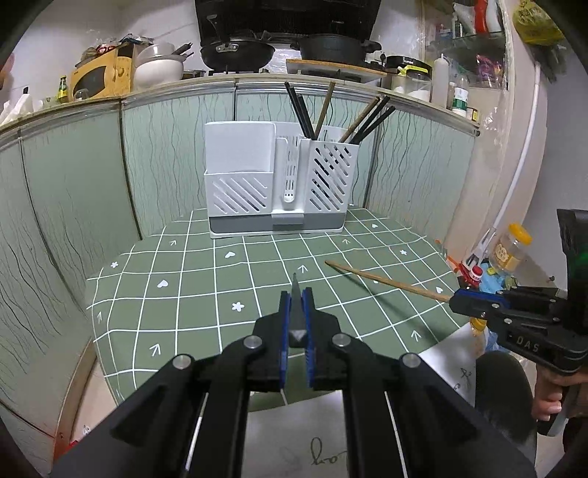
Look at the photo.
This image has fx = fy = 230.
[INFO] depth to pixel (310,324): 3.5 in
[INFO] white utensil holder (x, y): (279,184)
